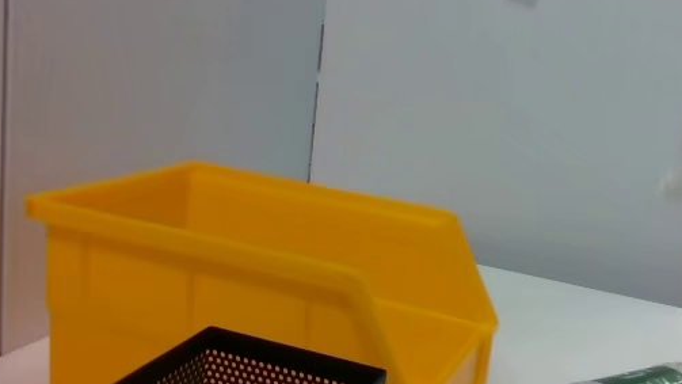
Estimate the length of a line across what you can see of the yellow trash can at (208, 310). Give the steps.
True span ≈ 23.8 cm
Opposite edges: (48, 279), (487, 366)
Span in pixels = √((487 − 48)² + (366 − 279)²) = 448 px
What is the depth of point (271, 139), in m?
0.787
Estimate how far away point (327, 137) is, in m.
0.876
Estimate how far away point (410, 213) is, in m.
0.482
